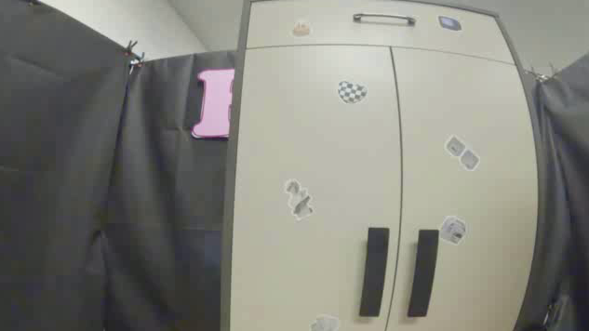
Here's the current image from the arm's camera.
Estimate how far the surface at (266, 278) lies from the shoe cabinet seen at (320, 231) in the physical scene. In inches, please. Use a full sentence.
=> In the real scene, the shoe cabinet seen at (320, 231) and the surface at (266, 278) are separated by 4.6 inches, point to point.
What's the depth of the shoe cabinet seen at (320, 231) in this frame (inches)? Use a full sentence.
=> The camera is separated from the shoe cabinet seen at (320, 231) by 16.4 inches.
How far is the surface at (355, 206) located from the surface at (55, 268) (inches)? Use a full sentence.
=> The estimated distance from the surface at (55, 268) to the surface at (355, 206) is 35.5 inches.
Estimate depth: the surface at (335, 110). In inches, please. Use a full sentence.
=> From the viewpoint of this photo, the surface at (335, 110) is 17.6 inches away.
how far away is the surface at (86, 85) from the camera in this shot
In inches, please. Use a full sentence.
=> The depth of the surface at (86, 85) is 34.6 inches.
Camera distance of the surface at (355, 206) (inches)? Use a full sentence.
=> The camera sees the surface at (355, 206) at a depth of 16.3 inches.
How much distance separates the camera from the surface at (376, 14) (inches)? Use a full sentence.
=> The camera sees the surface at (376, 14) at a depth of 18.0 inches.
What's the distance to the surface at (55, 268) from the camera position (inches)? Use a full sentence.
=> From where the picture was taken, the surface at (55, 268) is about 25.5 inches away.
